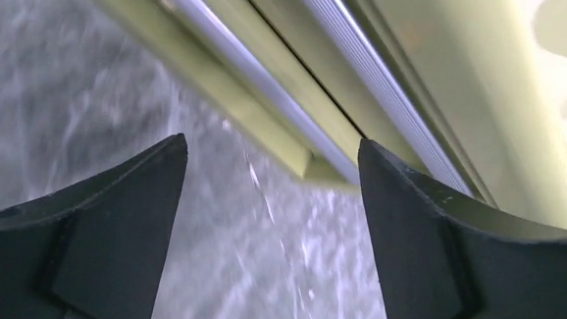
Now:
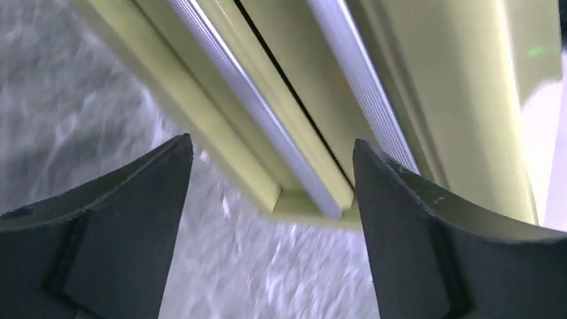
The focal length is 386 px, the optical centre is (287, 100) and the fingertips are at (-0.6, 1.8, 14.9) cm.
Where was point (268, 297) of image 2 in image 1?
[305, 259]
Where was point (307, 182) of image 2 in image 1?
[333, 159]
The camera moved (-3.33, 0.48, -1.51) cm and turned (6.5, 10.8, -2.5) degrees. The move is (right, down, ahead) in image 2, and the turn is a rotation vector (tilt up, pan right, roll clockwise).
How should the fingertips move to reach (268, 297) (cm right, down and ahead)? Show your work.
In image 1: (305, 259)
Lens distortion: small
With the camera's turn undone = (305, 259) rotated by (-6.5, -10.8, 2.5) degrees = (222, 314)
Disparity in x = 222 - 268 = -46 px
Pixels from centre = 222 - 287 = -65 px
Depth = (focal length * move right - pixels from centre * move ahead) / disparity = (386 * (-3.33) - (-65) * (-1.51)) / (-46) = (-1285.38 - 98.15) / (-46) = -1383.53 / (-46) = 30.1 cm
Right of the camera ≈ -1.5 cm
Down from the camera ≈ 15.5 cm
Offset = (right, down, depth) - fingertips = (-1.5, 15.5, 30.1) - (-0.6, 1.8, 14.9) = (-0.9, 13.7, 15.2) cm
Between the fingers? no
